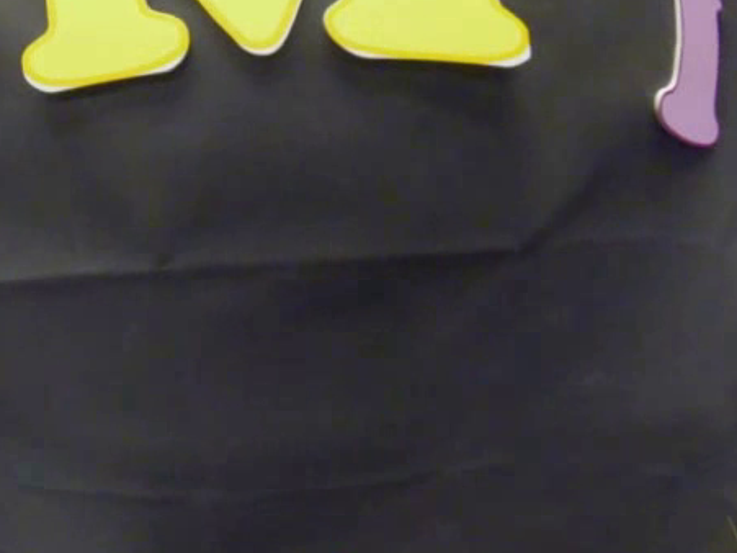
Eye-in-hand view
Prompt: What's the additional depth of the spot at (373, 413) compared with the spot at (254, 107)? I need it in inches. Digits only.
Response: 5.2

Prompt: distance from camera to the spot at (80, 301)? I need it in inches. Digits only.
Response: 13.8

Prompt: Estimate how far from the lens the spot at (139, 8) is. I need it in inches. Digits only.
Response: 10.7

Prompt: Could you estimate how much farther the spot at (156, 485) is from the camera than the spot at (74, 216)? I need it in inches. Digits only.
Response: 4.4

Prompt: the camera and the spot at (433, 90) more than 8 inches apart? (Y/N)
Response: Y.

